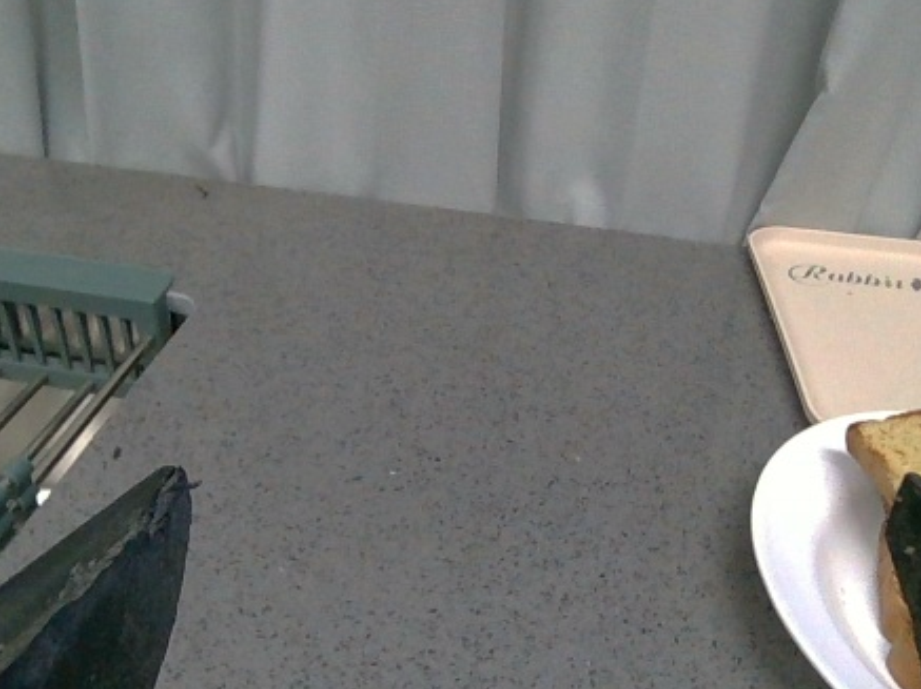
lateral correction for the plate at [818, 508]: Right.
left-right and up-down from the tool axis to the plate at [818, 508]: 16.2 cm to the right, then 19.4 cm down.
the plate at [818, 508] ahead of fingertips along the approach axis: 22.4 cm.
